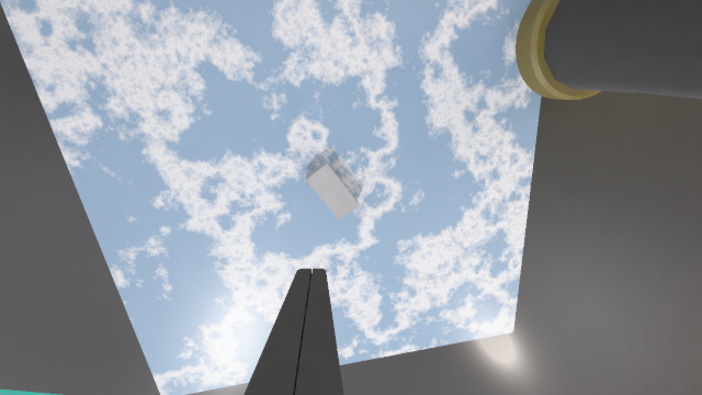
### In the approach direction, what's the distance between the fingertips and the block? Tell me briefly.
Something like 0.11 m.

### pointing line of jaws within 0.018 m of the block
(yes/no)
No.

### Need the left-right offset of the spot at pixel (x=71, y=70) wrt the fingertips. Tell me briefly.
About 0.16 m to the left, I think.

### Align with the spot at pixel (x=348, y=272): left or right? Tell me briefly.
Right, that's it.

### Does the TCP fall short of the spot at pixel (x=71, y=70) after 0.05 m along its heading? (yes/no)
Yes.

